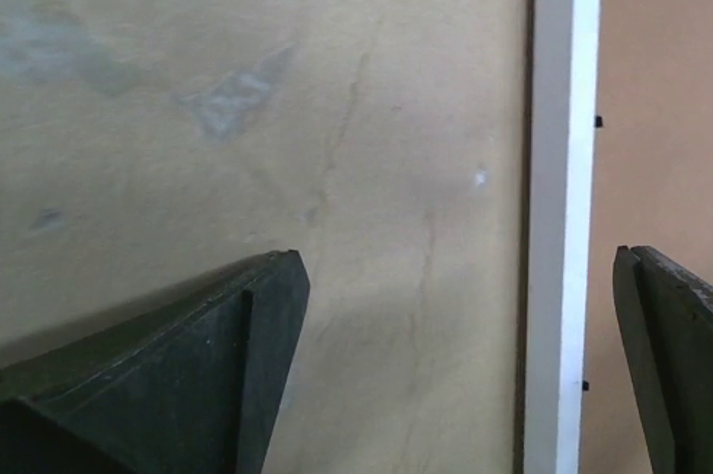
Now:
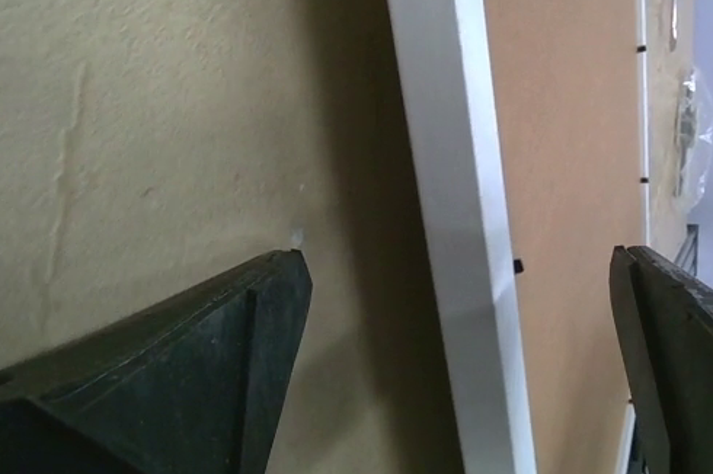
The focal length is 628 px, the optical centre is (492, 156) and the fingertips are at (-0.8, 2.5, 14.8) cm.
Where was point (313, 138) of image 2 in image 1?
[505, 104]
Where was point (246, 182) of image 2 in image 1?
[455, 123]
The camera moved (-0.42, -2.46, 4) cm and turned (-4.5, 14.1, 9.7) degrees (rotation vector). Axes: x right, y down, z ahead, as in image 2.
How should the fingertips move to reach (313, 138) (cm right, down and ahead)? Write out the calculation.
Same point in image 1: (505, 104)
Lens distortion: small
Corrected for the turn = (505, 104) rotated by (4.5, -14.1, -9.7) degrees = (334, 64)
Shift in y = 64 - 138 = -74 px
Pixels from centre = 64 - 156 = -92 px
Depth = (focal length * move down - pixels from centre * move ahead) / shift = (628 * (-2.46) - (-92) * 4) / (-74) = (-1544.88 - (-368)) / (-74) = -1176.88 / (-74) = 15.9 cm
Right of the camera = (x - centre x) * depth / focal length = (313 - 492) * 15.9 / 628 = -4.5 cm
Down from the camera = (y - centre y) * depth / focal length = (138 - 156) * 15.9 / 628 = -0.5 cm
From the fingertips = (right, down, depth) - fingertips = (-4.5, -0.5, 15.9) - (-0.8, 2.5, 14.8) = (-3.7, -3.0, 1.1) cm
If I closed now, would that point be between the fingertips? no
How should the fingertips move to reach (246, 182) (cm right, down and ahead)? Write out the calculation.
Same point in image 1: (455, 123)
Lens distortion: small
Corrected for the turn = (455, 123) rotated by (4.5, -14.1, -9.7) degrees = (284, 91)
Shift in y = 91 - 182 = -91 px
Pixels from centre = 91 - 156 = -65 px
Depth = (focal length * move down - pixels from centre * move ahead) / shift = (628 * (-2.46) - (-65) * 4) / (-91) = (-1544.88 - (-260)) / (-91) = -1284.88 / (-91) = 14.1 cm
Right of the camera = (x - centre x) * depth / focal length = (246 - 492) * 14.1 / 628 = -5.5 cm
Down from the camera = (y - centre y) * depth / focal length = (182 - 156) * 14.1 / 628 = 0.6 cm
From the fingertips = (right, down, depth) - fingertips = (-5.5, 0.6, 14.1) - (-0.8, 2.5, 14.8) = (-4.7, -1.9, -0.7) cm
If I closed now, would that point be between the fingertips? maybe
